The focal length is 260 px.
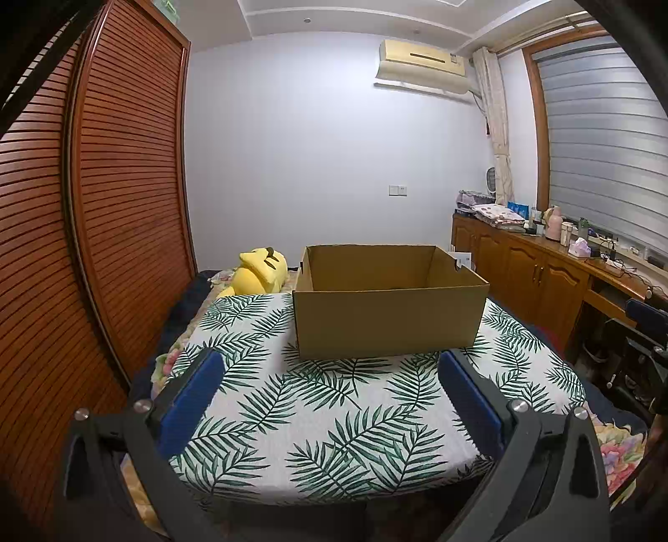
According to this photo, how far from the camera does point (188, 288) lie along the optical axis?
1098 millimetres

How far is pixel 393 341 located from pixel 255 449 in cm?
25.4

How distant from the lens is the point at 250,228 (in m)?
2.147

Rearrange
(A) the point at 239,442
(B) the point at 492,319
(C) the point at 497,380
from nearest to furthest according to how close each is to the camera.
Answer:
(A) the point at 239,442
(C) the point at 497,380
(B) the point at 492,319

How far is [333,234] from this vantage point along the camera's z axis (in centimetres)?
225.0

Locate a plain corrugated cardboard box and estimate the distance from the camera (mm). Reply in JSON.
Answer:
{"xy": [388, 311], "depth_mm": 358}

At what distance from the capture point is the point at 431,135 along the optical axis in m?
1.973

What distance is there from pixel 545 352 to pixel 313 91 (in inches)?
89.99

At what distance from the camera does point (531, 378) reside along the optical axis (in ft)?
0.980

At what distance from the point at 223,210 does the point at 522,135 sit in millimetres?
2709

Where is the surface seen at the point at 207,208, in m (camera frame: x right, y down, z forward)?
(-1.101, -0.611, 2.028)

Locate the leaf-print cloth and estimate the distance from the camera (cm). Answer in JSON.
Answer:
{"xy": [334, 417], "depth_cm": 28.7}

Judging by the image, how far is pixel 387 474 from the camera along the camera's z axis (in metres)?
0.205

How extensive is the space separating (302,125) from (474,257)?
6.062ft

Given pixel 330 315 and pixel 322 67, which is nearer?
pixel 330 315

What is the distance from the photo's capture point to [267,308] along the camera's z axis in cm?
55.5

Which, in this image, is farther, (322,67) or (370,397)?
(322,67)

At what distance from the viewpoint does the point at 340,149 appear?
6.479 ft

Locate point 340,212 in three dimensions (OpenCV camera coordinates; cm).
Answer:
(7.7, -55.9, 218.2)
